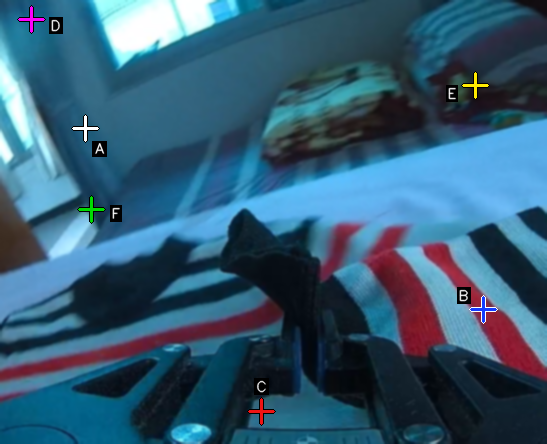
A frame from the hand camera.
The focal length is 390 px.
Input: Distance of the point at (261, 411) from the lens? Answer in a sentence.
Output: Measured from the camera, the point at (261, 411) is 7.3 in away.
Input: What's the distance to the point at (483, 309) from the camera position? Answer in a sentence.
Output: From where the picture was taken, the point at (483, 309) is about 7.5 in away.
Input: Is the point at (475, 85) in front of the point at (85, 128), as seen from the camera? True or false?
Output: true
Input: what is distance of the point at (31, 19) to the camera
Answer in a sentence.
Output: The image puts the point at (31, 19) at a depth of 53.4 in.
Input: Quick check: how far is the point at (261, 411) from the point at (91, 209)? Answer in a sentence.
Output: The Euclidean distance from the point at (261, 411) to the point at (91, 209) measures 71.1 in.
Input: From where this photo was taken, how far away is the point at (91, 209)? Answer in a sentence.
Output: Along the camera's viewing axis, the point at (91, 209) is 69.3 in out.
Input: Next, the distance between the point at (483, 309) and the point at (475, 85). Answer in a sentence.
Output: From the point at (483, 309) to the point at (475, 85) it is 39.8 in.
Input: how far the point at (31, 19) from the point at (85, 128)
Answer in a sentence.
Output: The real-world distance between the point at (31, 19) and the point at (85, 128) is approximately 23.6 in.
